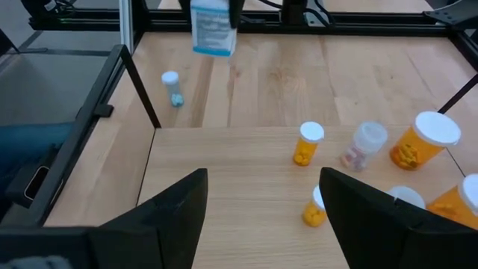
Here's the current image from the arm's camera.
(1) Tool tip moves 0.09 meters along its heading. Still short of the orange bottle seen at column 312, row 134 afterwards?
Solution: yep
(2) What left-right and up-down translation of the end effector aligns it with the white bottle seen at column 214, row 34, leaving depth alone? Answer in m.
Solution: left: 0.040 meters, up: 0.067 meters
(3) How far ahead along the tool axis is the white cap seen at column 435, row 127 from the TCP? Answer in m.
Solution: 0.154 meters
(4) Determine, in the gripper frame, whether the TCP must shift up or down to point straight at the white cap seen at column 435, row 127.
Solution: down
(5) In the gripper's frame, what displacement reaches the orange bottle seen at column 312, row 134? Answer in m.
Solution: right: 0.068 meters, down: 0.035 meters, forward: 0.153 meters
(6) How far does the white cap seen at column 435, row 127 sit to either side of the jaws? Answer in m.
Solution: right: 0.204 meters
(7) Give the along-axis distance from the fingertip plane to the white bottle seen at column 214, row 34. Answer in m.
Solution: 0.196 meters
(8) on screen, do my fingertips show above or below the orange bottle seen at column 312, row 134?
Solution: below
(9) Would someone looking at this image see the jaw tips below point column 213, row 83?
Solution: yep
